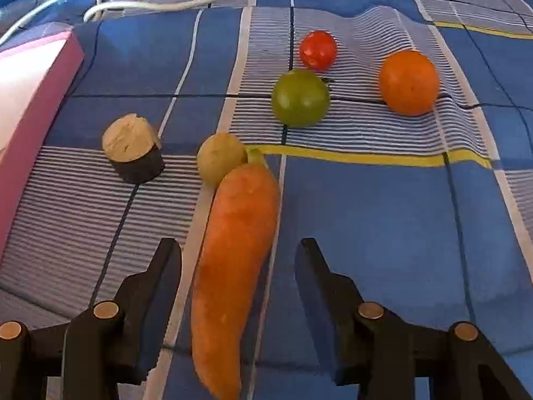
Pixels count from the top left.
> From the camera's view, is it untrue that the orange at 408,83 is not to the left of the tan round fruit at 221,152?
No.
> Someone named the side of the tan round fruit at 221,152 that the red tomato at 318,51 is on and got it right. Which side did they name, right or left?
Right.
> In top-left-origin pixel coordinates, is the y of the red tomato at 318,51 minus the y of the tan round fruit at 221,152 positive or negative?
Negative.
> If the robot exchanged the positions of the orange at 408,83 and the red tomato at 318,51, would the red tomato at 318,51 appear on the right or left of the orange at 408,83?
Right.
